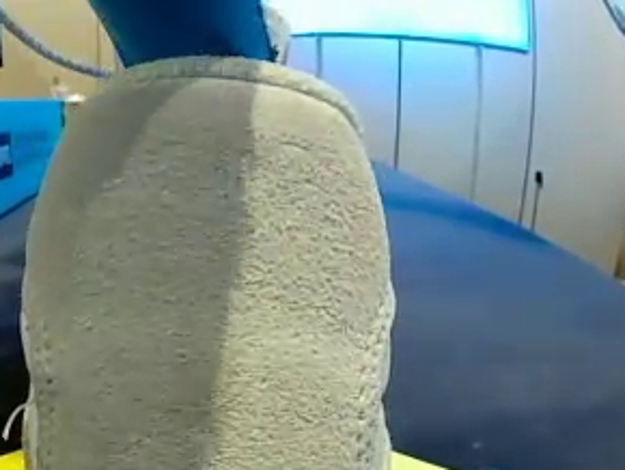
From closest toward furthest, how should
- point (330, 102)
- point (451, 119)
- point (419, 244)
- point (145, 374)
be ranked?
point (145, 374), point (330, 102), point (419, 244), point (451, 119)

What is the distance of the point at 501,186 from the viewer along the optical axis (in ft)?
7.827

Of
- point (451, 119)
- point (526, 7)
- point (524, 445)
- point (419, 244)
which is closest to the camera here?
point (524, 445)

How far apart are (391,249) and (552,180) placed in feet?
7.820

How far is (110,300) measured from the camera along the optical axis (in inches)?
2.70

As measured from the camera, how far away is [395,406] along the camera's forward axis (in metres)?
0.189

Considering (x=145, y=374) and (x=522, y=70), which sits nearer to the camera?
(x=145, y=374)

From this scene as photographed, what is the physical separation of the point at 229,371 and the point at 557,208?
275.4cm

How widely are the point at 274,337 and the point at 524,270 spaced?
1.237 ft

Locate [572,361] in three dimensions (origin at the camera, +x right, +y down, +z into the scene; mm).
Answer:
(161, 69, 236)

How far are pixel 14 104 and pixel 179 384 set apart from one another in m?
0.560

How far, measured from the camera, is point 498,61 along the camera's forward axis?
2.235 metres

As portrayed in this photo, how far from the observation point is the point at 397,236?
1.488 feet

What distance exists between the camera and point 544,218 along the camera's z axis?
2.415 meters

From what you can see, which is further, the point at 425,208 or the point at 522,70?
the point at 522,70

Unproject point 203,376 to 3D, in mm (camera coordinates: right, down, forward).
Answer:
(-17, 23, 69)

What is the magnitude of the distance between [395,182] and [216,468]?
74.8 cm

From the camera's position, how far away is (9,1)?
2020 mm

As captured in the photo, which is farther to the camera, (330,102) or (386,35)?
(386,35)

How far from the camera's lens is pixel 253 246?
0.246ft

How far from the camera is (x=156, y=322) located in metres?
0.069

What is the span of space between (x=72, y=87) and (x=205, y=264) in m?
2.608

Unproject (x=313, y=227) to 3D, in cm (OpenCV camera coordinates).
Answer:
(0.0, -0.1, 7.9)
